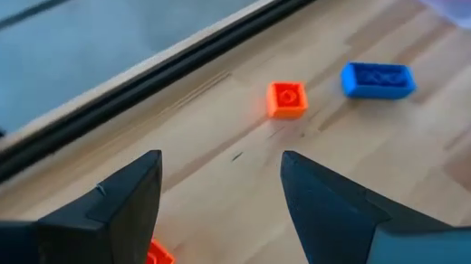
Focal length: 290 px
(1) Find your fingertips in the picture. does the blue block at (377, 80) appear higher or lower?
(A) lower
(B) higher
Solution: (B) higher
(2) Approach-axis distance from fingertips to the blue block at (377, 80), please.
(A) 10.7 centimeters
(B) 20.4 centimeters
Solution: (B) 20.4 centimeters
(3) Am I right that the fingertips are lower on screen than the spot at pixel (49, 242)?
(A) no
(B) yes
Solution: (A) no
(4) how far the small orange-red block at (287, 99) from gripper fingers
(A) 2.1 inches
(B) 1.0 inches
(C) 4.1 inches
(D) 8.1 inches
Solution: (D) 8.1 inches
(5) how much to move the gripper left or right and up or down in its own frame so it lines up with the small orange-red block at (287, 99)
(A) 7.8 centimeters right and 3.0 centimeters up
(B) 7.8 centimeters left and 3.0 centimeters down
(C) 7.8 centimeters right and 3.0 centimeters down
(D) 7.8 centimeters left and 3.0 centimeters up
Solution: (C) 7.8 centimeters right and 3.0 centimeters down
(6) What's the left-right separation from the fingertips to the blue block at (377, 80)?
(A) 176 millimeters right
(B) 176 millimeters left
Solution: (A) 176 millimeters right
